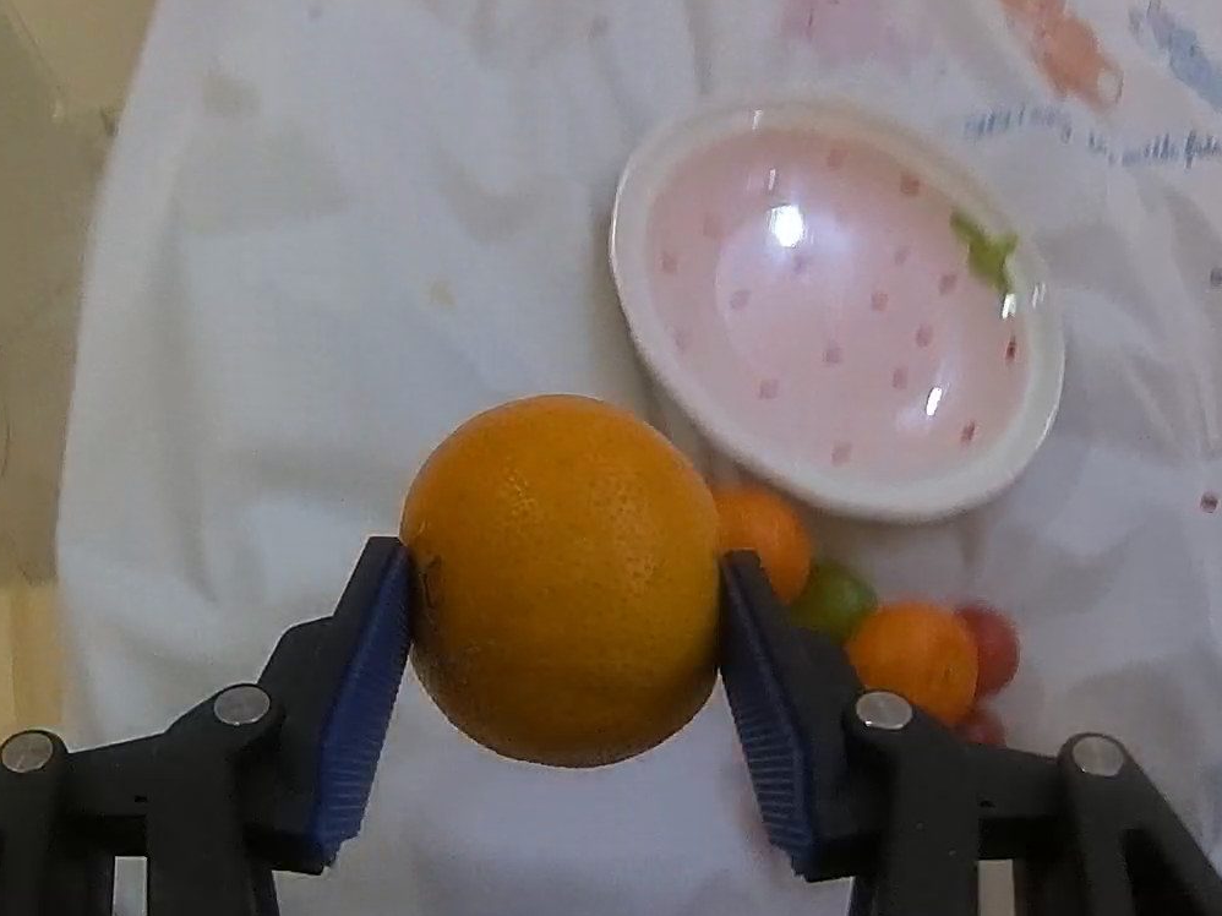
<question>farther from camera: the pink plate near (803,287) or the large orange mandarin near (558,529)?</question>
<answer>The pink plate sits farther back.</answer>
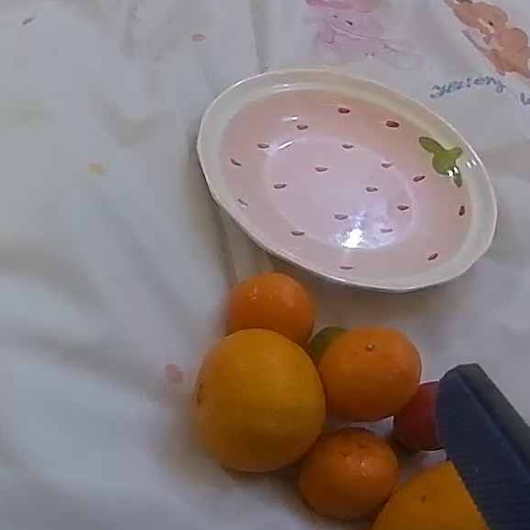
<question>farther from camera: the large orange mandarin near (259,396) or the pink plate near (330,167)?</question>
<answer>The pink plate sits farther back.</answer>
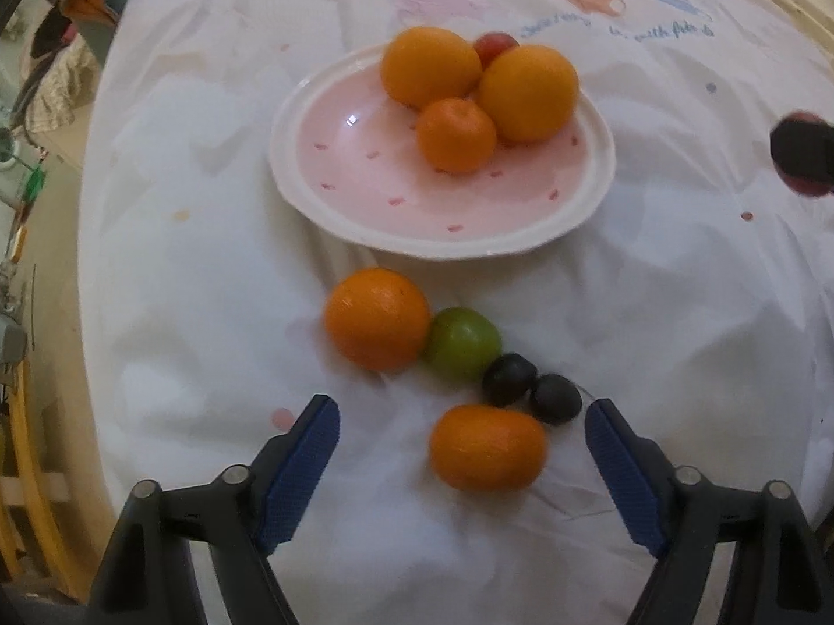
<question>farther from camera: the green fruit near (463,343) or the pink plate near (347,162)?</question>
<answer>The pink plate sits farther back.</answer>
